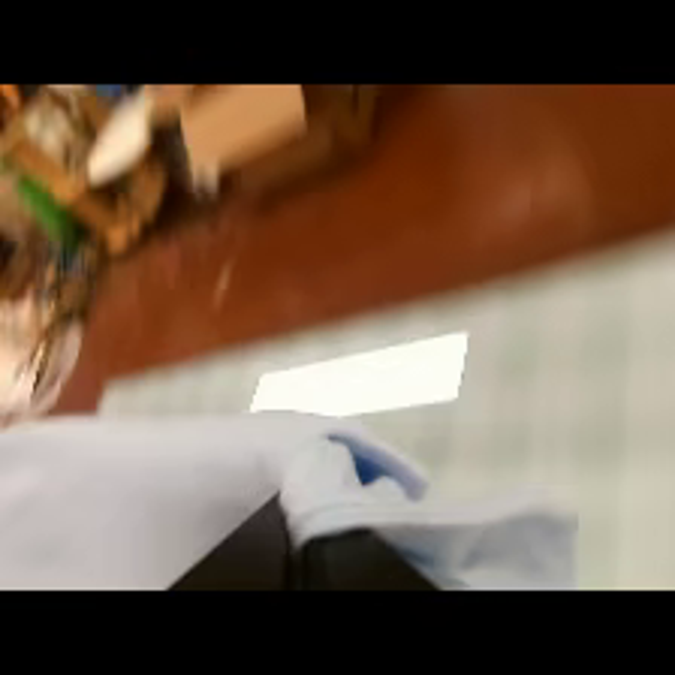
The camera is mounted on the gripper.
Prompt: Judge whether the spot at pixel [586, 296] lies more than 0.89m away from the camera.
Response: no

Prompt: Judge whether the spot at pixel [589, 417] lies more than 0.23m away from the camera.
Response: yes

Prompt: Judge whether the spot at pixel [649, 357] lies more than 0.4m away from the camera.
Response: yes

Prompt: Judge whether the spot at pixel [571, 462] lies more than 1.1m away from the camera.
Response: no

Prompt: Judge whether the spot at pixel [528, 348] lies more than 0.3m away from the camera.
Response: yes

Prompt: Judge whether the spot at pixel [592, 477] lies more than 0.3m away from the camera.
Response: yes

